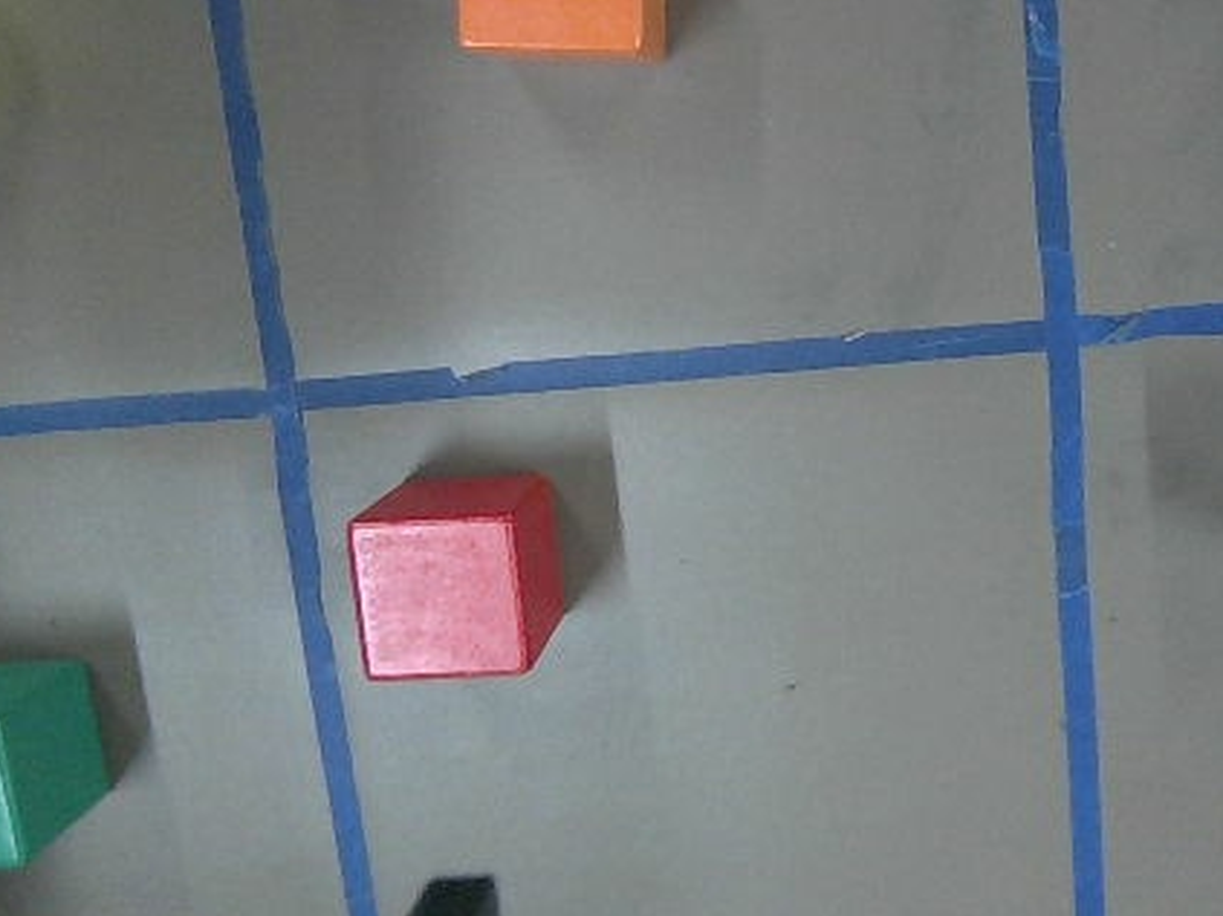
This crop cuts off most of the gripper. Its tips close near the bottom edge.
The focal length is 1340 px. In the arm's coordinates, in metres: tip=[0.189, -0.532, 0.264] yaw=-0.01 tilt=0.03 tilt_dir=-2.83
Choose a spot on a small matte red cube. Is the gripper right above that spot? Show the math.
Small matte red cube: pixel (458, 564)
Spot straight below the gripper: (866, 492)
Error right in the picture ≈ -0.117 m
Error up in the picture ≈ -0.009 m
Picture right, in the arm's axes = (cos(yaw), sin(yaw)) = (cos(-0.01), sin(-0.01)) = (1.000, -0.010)
Picture up, in the arm's axes = (-sin(yaw), cos(yaw)) = (0.010, 1.000)
Move = error right × picture right + error up × picture up = -0.117 × (1.000, -0.010) + (-0.009) × (0.010, 1.000) = (-0.117, -0.008) m
Goal = tip + move = (0.189, -0.532) + (-0.117, -0.008) = (0.072, -0.540) m
Distance to move = √((-0.117)² + (-0.008)²) = 0.117 m
Lined up (within 0.02 m)? 0.117 ≥ 0.02, so no
